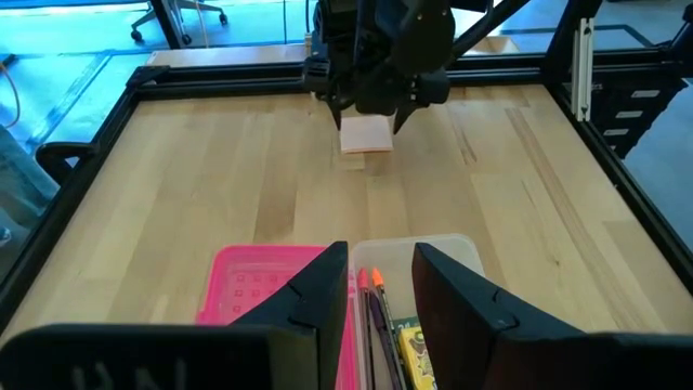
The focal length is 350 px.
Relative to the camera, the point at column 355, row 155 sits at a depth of 51.3 centimetres.
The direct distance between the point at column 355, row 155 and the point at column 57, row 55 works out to 325.4 centimetres.
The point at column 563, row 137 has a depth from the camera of 53.0 centimetres.
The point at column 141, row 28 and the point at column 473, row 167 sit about 336.2 centimetres from each other.
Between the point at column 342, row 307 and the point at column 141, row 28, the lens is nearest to the point at column 342, row 307.
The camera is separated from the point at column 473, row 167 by 49.3 centimetres.
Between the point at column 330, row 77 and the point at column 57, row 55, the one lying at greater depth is the point at column 57, row 55.
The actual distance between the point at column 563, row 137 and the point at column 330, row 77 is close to 36.7 centimetres.
